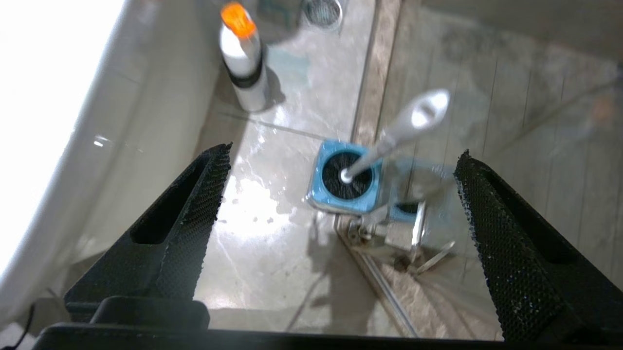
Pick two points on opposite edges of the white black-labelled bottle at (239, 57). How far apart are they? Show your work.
Actual size ≈ 5.8 cm
Edges: (224, 61), (262, 52)
Size in the image = √((262 - 224)² + (61 - 52)²) = 39 px
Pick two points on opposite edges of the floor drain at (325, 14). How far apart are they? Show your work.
Actual size ≈ 8.2 cm
Edges: (305, 14), (341, 14)
Size in the image = 341 - 305 = 36 px
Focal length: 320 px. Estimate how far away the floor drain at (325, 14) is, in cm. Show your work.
Distance = focal length · actual size / size in the image = 320 · 8.2 / 36 = 72.9 cm
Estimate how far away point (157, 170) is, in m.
0.52
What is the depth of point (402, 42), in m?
0.66
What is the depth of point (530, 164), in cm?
70.1
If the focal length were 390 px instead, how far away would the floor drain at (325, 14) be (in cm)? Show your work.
Distance = focal length · actual size / size in the image = 390 · 8.2 / 36 = 88.8 cm
